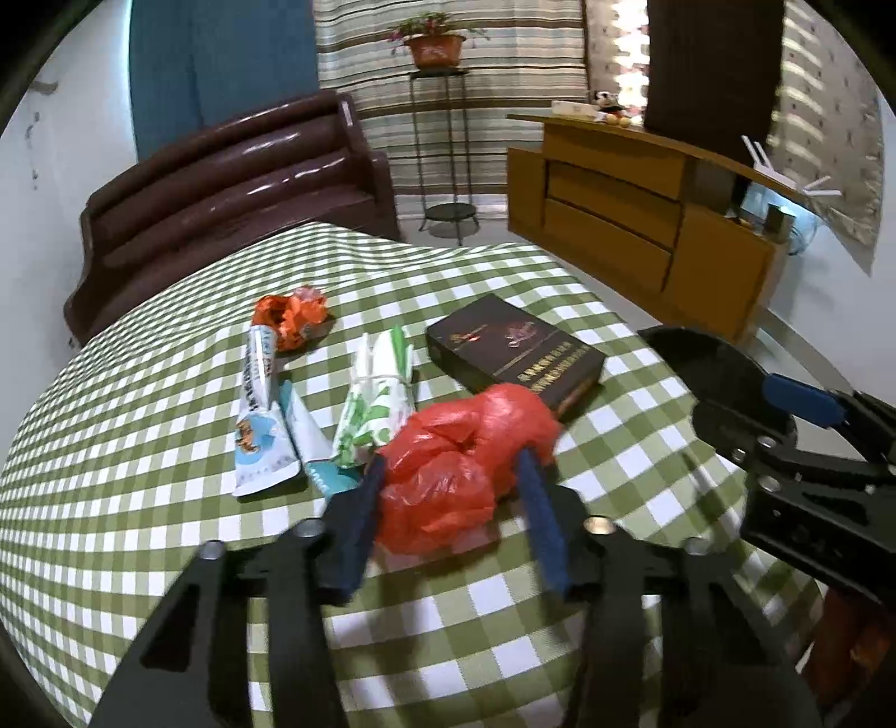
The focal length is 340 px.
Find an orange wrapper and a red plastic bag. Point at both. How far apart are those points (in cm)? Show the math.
Orange wrapper: pixel (297, 317), depth ≈ 20.8 cm
Red plastic bag: pixel (449, 461), depth ≈ 11.4 cm
Offset across the image ≈ 12.2 cm
Depth offset = 20.8 − 11.4 = 9.4 cm
Distance = √(offset across the image² + depth offset²) = √(12.2² + 9.4²) = 15.4 cm
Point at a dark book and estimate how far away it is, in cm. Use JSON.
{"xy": [490, 342], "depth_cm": 18.0}
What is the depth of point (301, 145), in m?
1.506
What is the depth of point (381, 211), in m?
1.498
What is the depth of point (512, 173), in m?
1.492
